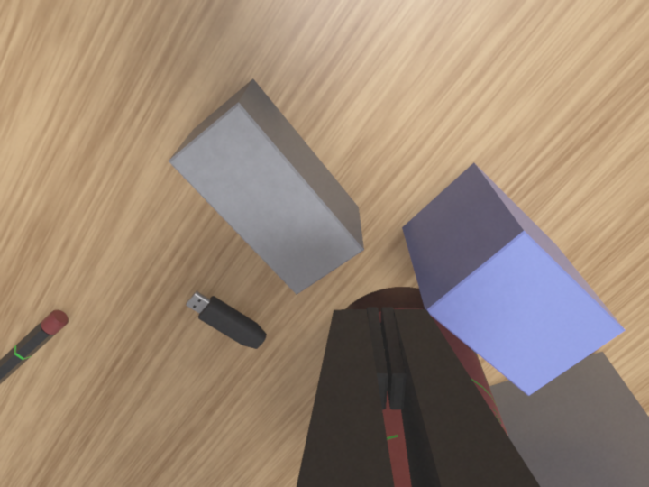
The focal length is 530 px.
**How far away from the viewer does the spot at (613, 448) sit?**
Roughly 19.3 cm.

**What is the distance between the camera and the block at (271, 188)?**
About 15.9 cm.

**For this image, determine the depth of the plug at (227, 320).**
It's 21.5 cm away.

**From the camera, how far is the pencil at (31, 343)?**
I'd estimate 22.1 cm.

